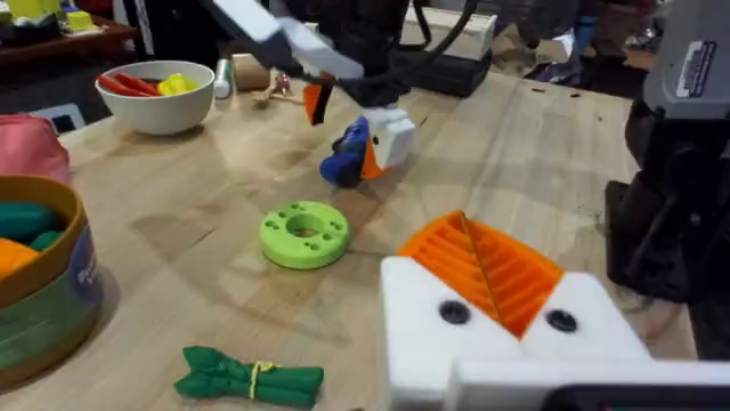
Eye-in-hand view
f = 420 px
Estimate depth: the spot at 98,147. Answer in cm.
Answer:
55.7
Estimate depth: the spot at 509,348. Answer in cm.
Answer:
10.3
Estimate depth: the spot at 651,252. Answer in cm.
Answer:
42.4
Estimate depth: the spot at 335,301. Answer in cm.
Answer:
36.4
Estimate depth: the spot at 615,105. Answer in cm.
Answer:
79.4
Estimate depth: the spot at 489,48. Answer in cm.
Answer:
84.0
